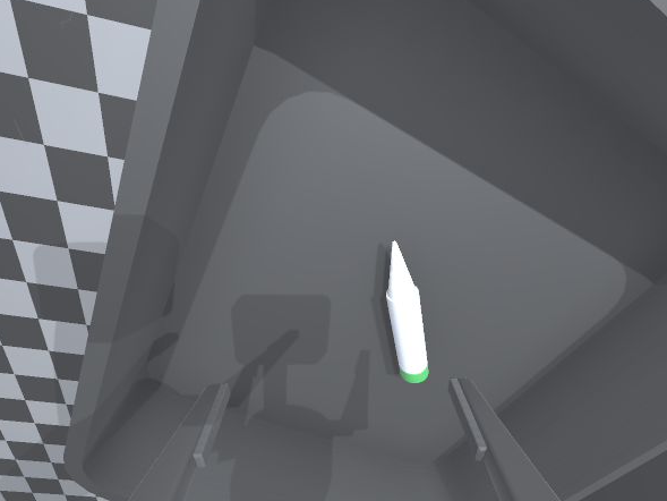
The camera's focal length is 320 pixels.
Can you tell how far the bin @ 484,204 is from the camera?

Approximately 15.7 centimeters.

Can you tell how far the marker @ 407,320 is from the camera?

Approximately 16.9 centimeters.

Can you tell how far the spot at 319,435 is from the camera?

Approximately 24.5 centimeters.

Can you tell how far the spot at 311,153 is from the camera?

Approximately 14.5 centimeters.

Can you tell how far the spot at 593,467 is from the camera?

Approximately 17.0 centimeters.

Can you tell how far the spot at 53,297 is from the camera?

Approximately 18.5 centimeters.

